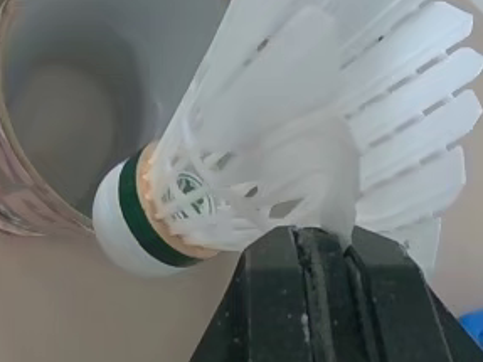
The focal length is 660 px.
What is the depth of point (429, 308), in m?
0.069
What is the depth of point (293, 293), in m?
0.070
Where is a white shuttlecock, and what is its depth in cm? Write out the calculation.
Location: (355, 47)
Edge pixels: (206, 56), (445, 206)
Apparent size = √((445 − 206)² + (206 − 56)²) = 282 px
Actual size ≈ 5.2 cm
Depth = focal length × actual size ÷ apparent size = 660 × 5.2 ÷ 282 = 12.2 cm
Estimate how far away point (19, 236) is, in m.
0.245
